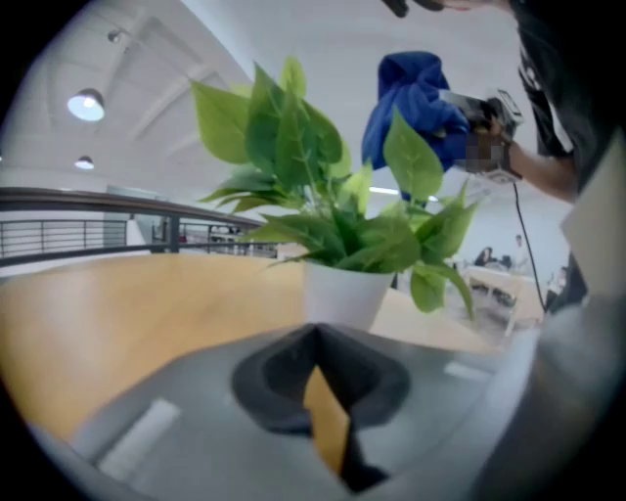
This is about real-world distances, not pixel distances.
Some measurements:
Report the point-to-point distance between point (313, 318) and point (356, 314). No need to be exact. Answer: 4 centimetres
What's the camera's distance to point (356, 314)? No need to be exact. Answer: 11 centimetres
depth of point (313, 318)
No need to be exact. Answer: 13 centimetres
